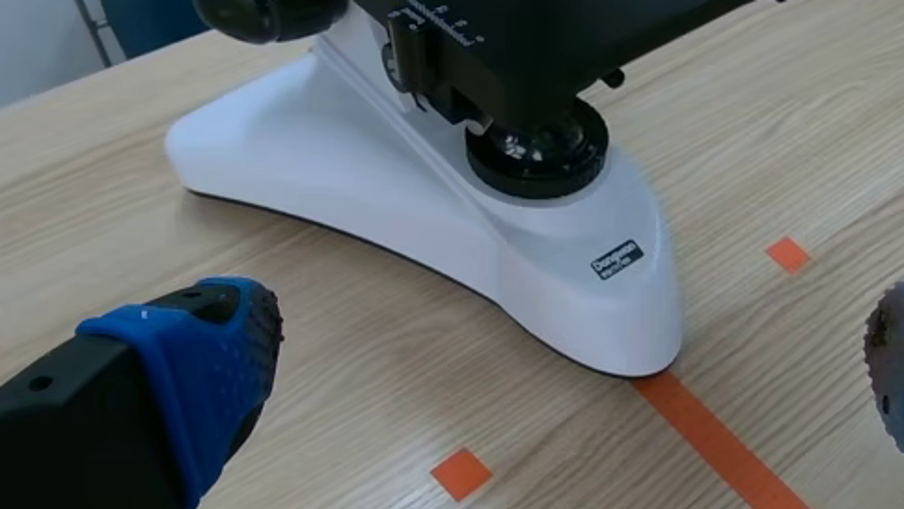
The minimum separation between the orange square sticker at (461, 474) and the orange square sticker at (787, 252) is 19.8 cm.
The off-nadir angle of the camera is 41 degrees.
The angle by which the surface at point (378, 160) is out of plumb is 61 degrees.
